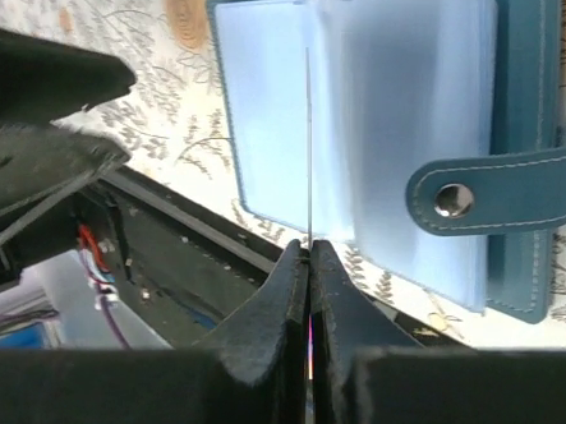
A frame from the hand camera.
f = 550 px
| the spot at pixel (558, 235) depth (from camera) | 15.7cm |
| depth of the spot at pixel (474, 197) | 13.5cm |
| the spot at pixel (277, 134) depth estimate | 22.8cm |
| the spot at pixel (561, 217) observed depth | 13.6cm |
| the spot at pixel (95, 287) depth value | 60.0cm |
